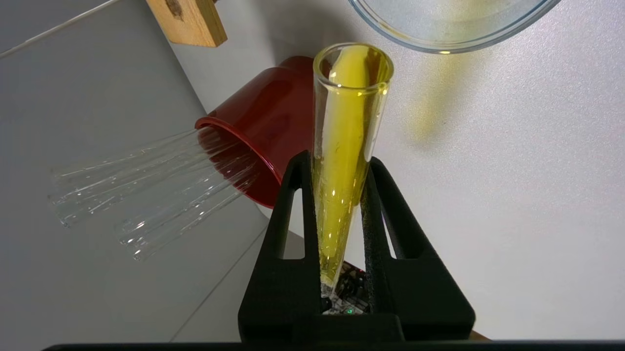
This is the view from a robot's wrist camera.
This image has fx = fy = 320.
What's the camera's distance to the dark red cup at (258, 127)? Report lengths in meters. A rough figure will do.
0.19 meters
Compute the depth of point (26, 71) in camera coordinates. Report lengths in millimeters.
268 millimeters
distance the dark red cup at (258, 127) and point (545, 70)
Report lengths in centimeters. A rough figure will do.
15 centimeters
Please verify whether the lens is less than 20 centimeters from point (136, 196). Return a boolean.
False
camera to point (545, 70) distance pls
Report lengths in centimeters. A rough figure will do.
15 centimeters
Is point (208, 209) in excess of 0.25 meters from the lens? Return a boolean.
True
